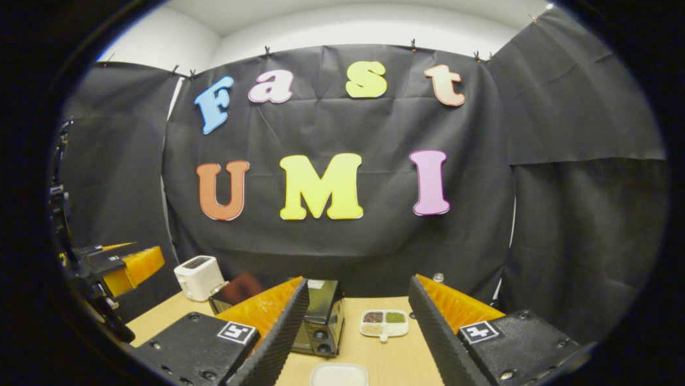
distance camera to the surface at (392, 347): 44.3 centimetres.
depth of the divided dish at (384, 323): 55.5 centimetres.
sensor-to-surface at (329, 320) distance: 41.4 centimetres.
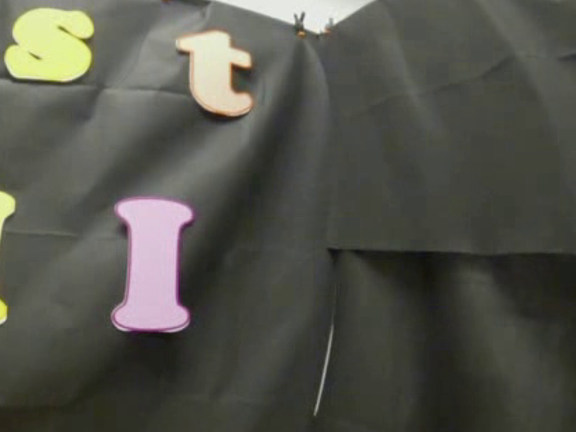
distance camera to the surface at (219, 129): 106.0 centimetres.
depth of the surface at (320, 125): 120.2 centimetres.
sensor-to-surface at (337, 363) distance: 98.1 centimetres.
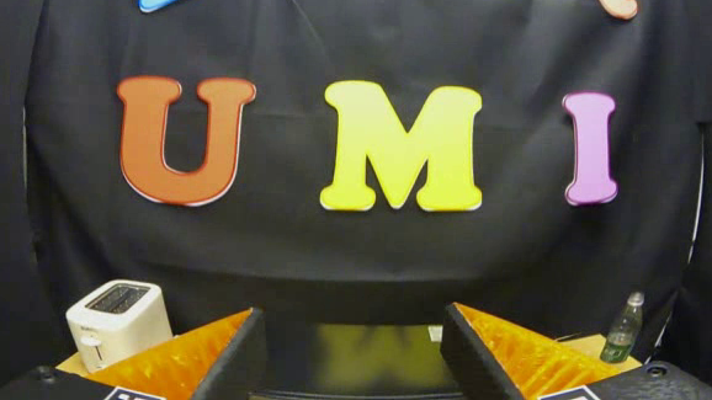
distance camera to the white toaster at (116, 320): 48.5 centimetres.
depth of the surface at (70, 11): 60.8 centimetres.
sensor-to-surface at (320, 372) distance: 41.2 centimetres.
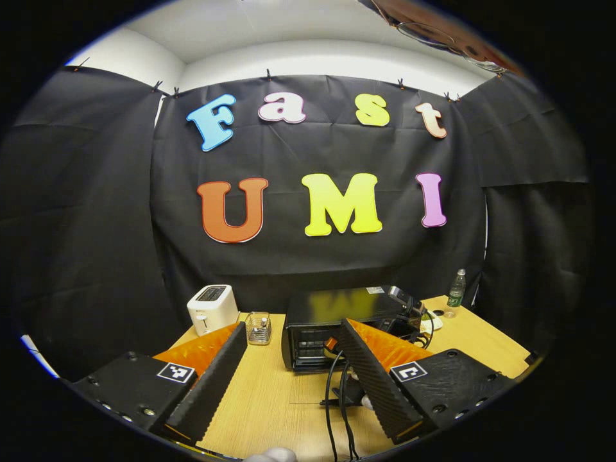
distance camera to the white toaster at (213, 309): 50.5 centimetres.
depth of the surface at (363, 109): 80.8 centimetres.
sensor-to-bottle at (455, 292) distance: 53.9 centimetres.
